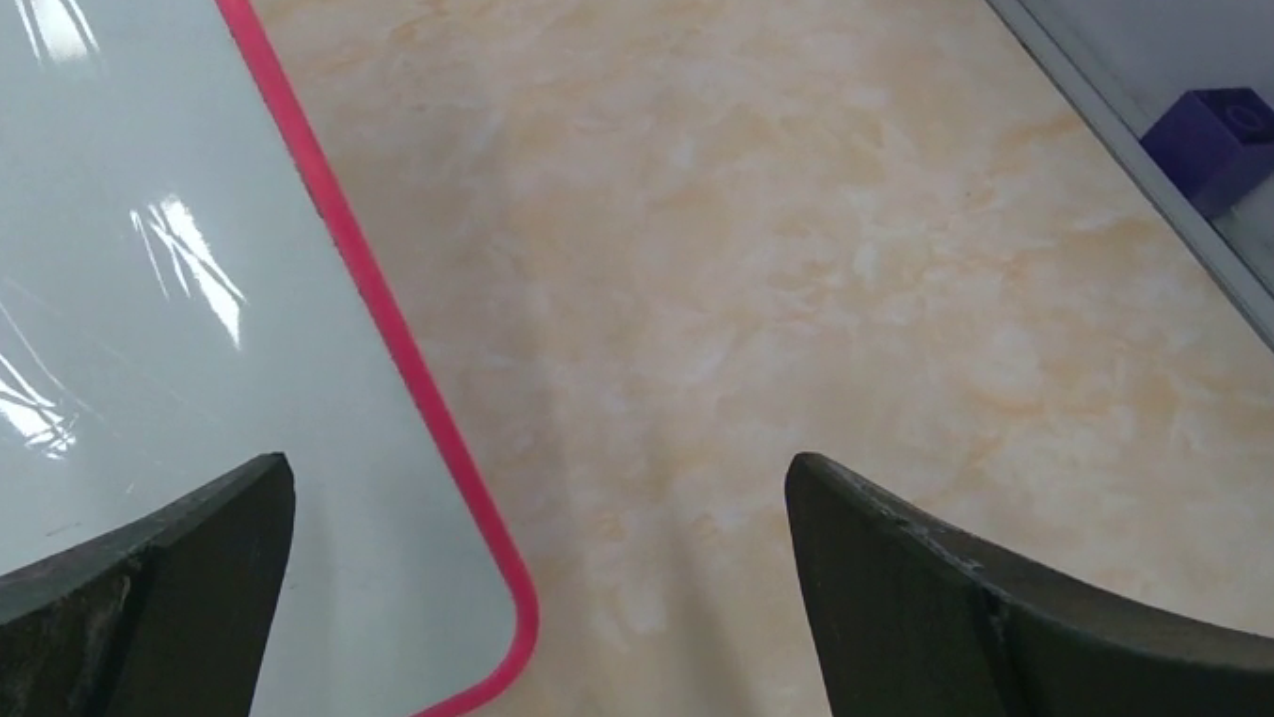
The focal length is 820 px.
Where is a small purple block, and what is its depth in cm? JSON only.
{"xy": [1220, 143], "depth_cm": 29.4}
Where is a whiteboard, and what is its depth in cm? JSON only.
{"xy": [47, 281], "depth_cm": 16.7}
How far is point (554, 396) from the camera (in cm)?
27.5
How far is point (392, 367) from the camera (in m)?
0.181
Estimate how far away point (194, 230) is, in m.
0.169
